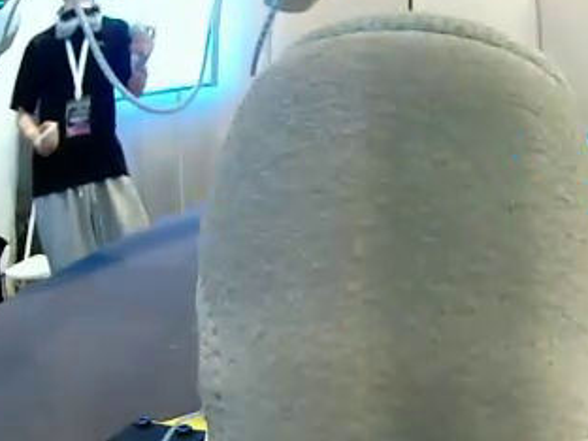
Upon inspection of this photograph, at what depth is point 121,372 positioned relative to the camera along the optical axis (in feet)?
0.663

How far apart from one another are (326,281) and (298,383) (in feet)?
0.051

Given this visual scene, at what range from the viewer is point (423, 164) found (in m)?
0.055

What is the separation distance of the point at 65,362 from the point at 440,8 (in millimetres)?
1772

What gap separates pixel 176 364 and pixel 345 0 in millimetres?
1802

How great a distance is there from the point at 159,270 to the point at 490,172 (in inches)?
14.67

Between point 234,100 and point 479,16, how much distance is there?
1.259 meters

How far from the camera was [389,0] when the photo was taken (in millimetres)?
1506

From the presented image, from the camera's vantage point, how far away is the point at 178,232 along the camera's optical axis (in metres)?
0.542

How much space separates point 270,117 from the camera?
0.218ft

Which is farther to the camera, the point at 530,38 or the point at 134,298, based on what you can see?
the point at 530,38

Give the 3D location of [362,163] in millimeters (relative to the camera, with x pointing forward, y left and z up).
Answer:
(58, -10, 9)

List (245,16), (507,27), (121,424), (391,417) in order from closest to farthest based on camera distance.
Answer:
(391,417)
(121,424)
(507,27)
(245,16)

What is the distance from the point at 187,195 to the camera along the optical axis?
209.3cm

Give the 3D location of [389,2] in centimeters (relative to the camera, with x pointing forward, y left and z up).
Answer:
(150.8, -35.5, 95.6)

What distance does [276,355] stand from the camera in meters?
0.057

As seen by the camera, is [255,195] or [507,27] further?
[507,27]

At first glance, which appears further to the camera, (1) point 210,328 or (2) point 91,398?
(2) point 91,398

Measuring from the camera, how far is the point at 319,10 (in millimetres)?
1710

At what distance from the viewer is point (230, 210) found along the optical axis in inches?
2.65

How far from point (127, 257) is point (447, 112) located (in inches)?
17.57

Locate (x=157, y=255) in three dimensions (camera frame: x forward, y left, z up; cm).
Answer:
(43.6, 15.8, -3.6)

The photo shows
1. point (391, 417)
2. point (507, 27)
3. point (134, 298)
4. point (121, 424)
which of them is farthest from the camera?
point (507, 27)
